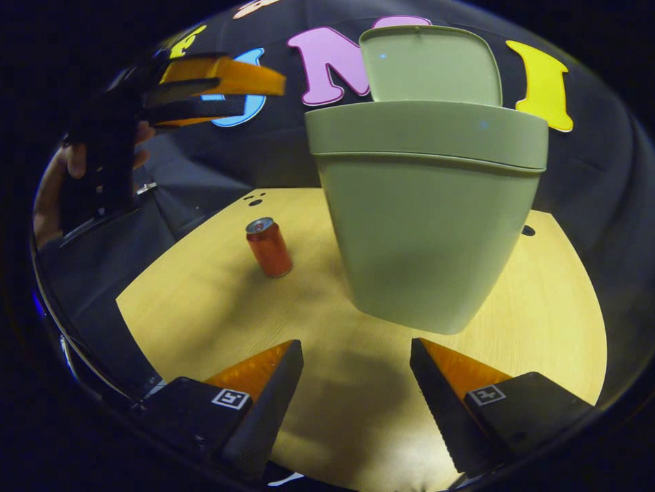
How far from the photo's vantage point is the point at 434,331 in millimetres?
239

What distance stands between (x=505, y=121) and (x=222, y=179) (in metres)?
1.017

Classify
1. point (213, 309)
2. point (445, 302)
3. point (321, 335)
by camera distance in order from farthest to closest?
point (213, 309) → point (321, 335) → point (445, 302)

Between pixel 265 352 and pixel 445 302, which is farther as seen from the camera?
pixel 445 302

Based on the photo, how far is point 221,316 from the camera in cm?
34.8

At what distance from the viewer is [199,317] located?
1.163ft

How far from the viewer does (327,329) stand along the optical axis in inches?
11.42

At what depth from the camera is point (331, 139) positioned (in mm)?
150

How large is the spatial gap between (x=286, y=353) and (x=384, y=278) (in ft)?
0.457

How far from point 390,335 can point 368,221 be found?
18.0 cm

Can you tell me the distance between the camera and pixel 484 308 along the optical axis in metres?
0.248

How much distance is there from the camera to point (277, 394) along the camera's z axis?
0.276ft

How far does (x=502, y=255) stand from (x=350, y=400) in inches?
9.30

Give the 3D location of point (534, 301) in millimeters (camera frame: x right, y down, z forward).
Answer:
(324, 97, 220)

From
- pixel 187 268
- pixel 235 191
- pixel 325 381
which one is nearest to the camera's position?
pixel 325 381

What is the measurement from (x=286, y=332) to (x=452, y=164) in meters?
0.309

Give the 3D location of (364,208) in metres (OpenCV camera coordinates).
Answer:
(0.030, -0.036, 0.181)

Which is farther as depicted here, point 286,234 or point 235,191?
point 235,191

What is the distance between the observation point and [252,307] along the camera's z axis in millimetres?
355

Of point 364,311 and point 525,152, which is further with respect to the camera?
point 364,311

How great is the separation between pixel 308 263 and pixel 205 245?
367 mm

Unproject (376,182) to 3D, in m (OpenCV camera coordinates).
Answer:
(0.036, -0.055, 0.156)

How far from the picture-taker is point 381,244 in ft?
0.646
